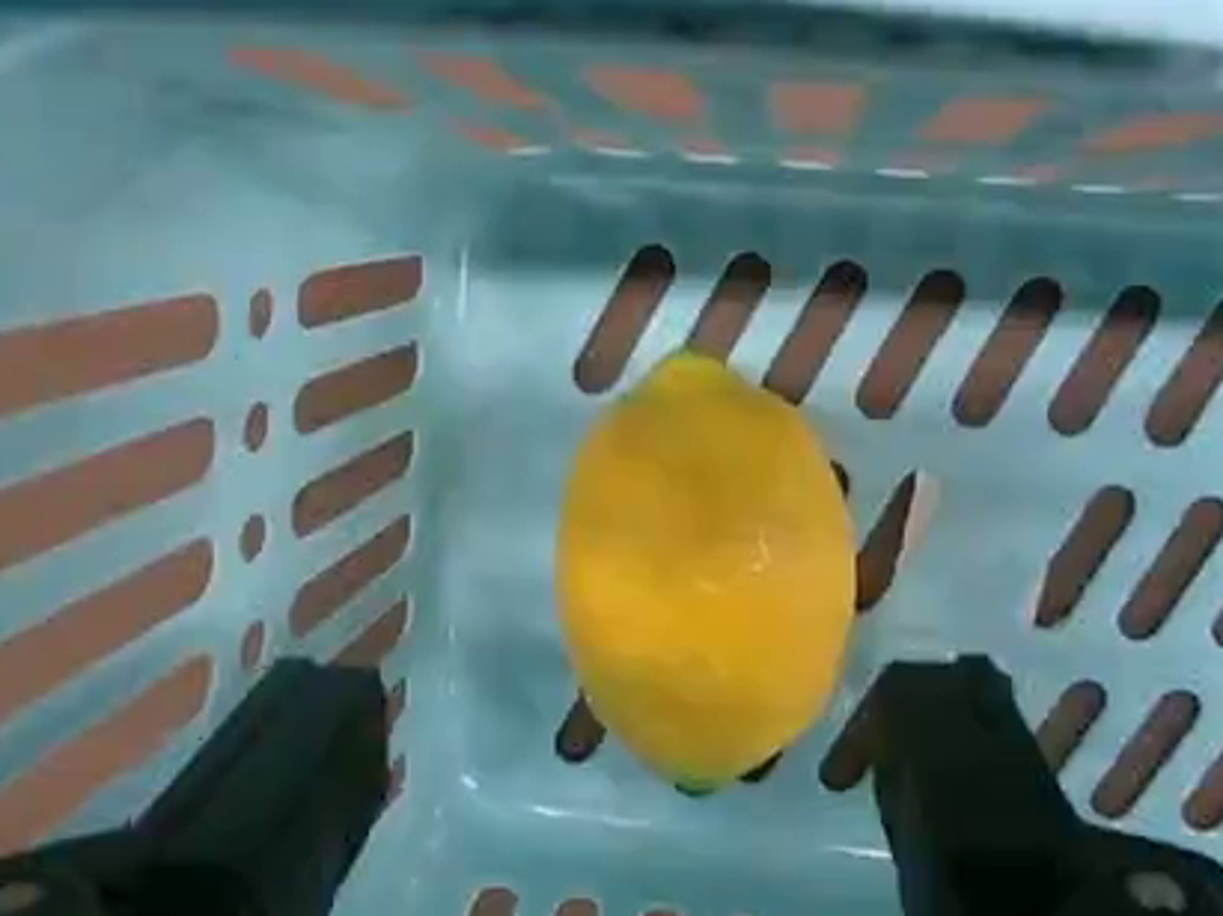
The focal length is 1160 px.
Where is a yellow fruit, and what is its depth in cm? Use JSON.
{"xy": [706, 536], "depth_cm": 21.3}
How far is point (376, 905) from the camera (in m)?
0.24
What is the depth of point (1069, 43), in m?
0.09
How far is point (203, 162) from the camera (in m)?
0.15
